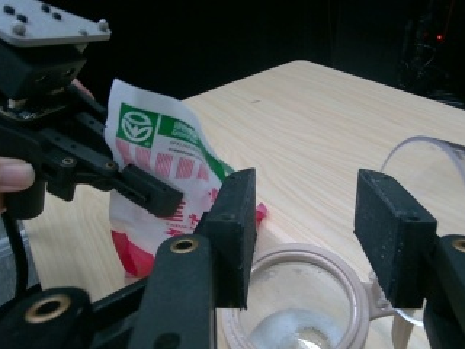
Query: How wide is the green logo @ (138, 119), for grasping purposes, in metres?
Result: 0.020m
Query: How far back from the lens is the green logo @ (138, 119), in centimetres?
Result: 17.8cm
